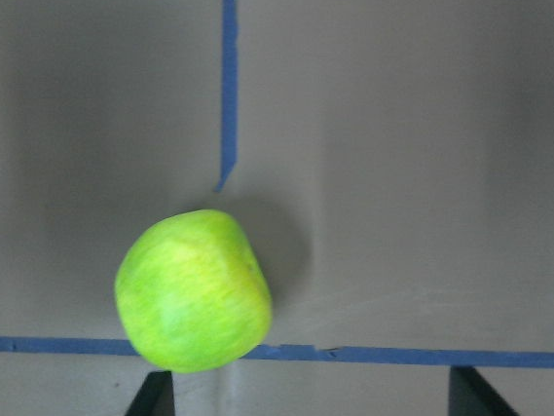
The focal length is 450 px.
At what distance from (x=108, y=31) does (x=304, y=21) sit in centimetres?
11.9

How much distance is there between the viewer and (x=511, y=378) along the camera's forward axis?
27.4 cm

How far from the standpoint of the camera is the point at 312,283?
27.7 cm

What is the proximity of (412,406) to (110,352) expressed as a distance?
19.1cm

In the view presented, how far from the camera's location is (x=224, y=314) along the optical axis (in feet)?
0.746

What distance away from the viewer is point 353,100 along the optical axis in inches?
10.74

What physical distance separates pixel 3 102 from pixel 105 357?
171 mm

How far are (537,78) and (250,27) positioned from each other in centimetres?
17.3

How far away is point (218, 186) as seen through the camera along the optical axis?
27.8 cm

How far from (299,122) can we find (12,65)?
18.1cm

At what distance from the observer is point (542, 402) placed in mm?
274

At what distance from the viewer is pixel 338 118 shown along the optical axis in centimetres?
27.3

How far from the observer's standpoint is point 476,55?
0.269 meters

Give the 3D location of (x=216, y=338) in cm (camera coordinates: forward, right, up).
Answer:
(22.6, -3.0, -6.6)

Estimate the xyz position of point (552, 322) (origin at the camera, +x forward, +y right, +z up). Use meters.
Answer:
(0.272, 0.166, -0.069)

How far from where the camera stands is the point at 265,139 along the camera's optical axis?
0.904ft

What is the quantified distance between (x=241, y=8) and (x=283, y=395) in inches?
9.35

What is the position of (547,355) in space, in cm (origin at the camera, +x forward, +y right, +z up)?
(27.3, 16.4, -8.9)
